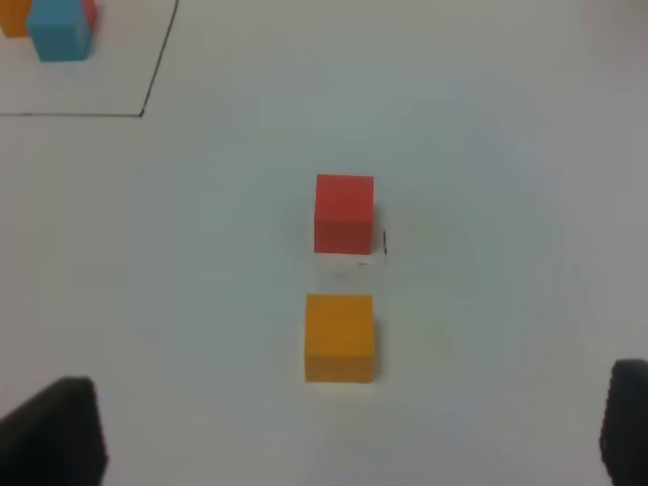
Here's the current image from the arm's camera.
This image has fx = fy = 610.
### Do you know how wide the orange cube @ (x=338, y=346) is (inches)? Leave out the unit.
1.6

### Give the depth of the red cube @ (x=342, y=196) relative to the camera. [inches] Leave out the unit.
16.5

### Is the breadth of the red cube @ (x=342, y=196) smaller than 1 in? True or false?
False

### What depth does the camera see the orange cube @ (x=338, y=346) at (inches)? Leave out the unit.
13.9

